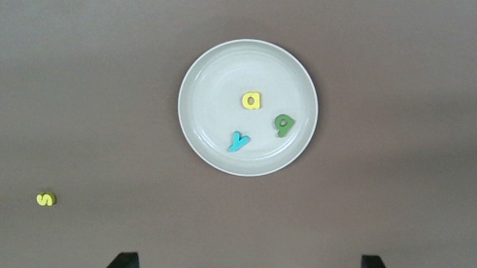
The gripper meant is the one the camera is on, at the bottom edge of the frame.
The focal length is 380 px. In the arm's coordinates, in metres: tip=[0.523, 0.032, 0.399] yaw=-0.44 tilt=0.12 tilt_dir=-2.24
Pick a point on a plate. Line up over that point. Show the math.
Plate: pixel (249, 108)
Where the gripper would land: (275, 105)
Gap right in the picture ≈ -0.039 m
Gap up in the picture ≈ -0.003 m
Picture right, in the arm's axes = (cos(yaw), sin(yaw)) = (cos(-0.44), sin(-0.44)) = (0.905, -0.426)
Picture up, in the arm's axes = (-sin(yaw), cos(yaw)) = (0.426, 0.905)
Move = gap right * picture right + gap up * picture up = -0.039 * (0.905, -0.426) + (-0.003) * (0.426, 0.905) = (-0.037, 0.014) m
Target = tip + move = (0.523, 0.032) + (-0.037, 0.014) = (0.486, 0.046) m
Length of the move = sqrt((-0.037)^2 + 0.014^2) = 0.040 m
Lined up before the move (within 0.02 m)? 0.040 >= 0.02, so no
